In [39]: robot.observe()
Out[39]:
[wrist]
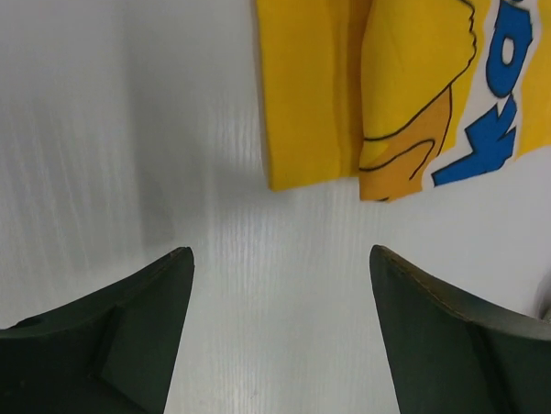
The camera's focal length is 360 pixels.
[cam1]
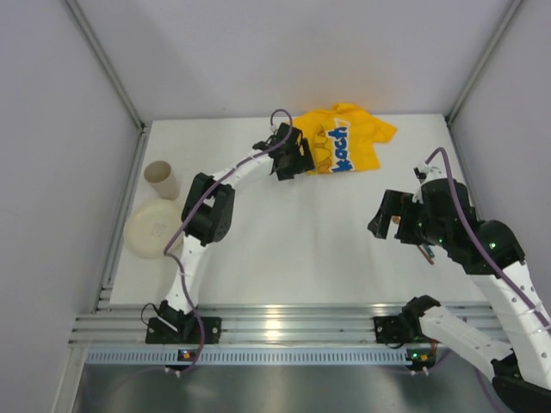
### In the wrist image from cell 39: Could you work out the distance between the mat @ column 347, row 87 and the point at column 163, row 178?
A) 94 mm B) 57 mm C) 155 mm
A

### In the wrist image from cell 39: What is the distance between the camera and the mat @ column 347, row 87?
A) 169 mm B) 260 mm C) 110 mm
A

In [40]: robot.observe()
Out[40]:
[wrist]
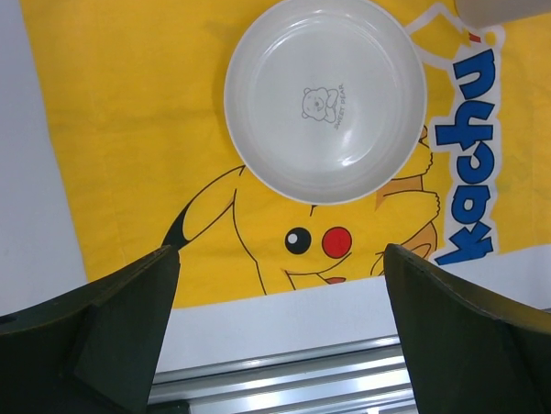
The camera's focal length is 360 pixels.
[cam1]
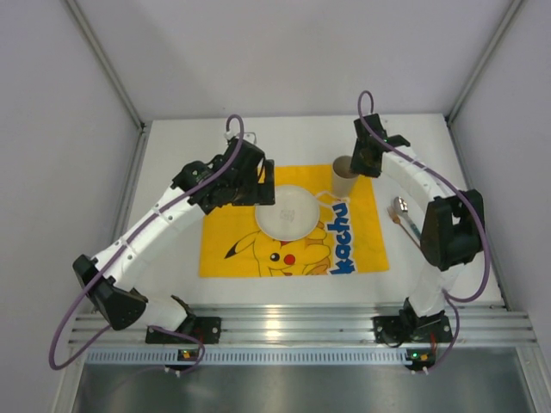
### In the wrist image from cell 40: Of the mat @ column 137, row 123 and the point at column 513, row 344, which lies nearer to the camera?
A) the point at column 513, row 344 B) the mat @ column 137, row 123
A

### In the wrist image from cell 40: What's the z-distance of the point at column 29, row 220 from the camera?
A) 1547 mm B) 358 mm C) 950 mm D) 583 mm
B

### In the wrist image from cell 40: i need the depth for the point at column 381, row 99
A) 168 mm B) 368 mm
B

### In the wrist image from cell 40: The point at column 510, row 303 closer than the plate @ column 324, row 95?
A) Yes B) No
A

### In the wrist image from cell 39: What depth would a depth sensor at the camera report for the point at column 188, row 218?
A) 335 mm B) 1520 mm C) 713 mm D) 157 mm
D

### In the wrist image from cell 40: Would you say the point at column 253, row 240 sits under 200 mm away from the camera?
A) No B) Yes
A

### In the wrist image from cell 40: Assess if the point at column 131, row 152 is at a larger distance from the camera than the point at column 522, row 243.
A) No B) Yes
A

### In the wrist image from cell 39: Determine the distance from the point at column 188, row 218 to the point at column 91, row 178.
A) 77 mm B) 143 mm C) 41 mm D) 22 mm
C

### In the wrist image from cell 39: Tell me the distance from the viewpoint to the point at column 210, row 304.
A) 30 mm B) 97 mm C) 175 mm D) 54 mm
C

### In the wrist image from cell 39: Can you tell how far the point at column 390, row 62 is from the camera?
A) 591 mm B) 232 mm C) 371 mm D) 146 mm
D

